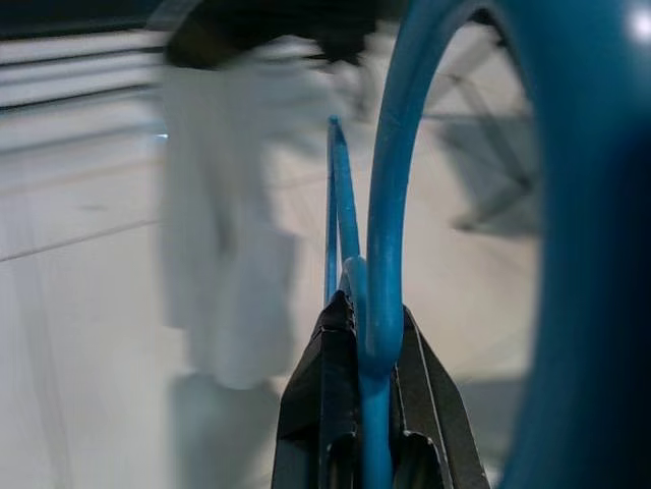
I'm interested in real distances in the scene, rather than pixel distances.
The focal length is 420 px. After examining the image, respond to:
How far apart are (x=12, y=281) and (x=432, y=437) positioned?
0.845 metres

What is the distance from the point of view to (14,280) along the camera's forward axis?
0.700m

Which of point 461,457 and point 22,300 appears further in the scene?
point 22,300

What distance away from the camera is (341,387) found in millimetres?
68

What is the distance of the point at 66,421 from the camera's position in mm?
611

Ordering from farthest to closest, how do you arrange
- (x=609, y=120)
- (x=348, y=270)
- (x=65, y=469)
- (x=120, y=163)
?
(x=120, y=163) > (x=65, y=469) > (x=348, y=270) > (x=609, y=120)

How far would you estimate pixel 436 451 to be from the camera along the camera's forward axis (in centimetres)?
6.1

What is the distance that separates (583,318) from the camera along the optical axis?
0.177 ft

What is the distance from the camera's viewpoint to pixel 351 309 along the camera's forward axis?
87 millimetres

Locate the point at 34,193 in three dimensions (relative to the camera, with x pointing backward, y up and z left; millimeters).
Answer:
(-777, 98, 561)

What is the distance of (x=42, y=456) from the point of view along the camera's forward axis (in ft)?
1.913

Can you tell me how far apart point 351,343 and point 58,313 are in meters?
0.772

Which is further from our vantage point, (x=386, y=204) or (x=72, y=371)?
(x=72, y=371)

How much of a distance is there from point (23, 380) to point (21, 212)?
0.316 metres

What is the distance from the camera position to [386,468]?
0.064 meters

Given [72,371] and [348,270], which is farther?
[72,371]

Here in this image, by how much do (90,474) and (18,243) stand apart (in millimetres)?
421

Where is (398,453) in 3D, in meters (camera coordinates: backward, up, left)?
(-0.064, -0.033, -0.011)

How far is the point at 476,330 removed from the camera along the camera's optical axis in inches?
31.08

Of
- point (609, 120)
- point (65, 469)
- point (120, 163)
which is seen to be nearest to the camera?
point (609, 120)

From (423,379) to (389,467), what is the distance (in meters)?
0.015

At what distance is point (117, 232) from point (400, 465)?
826 millimetres

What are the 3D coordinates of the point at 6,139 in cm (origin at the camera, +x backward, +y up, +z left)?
(-81.2, 21.0, 64.0)
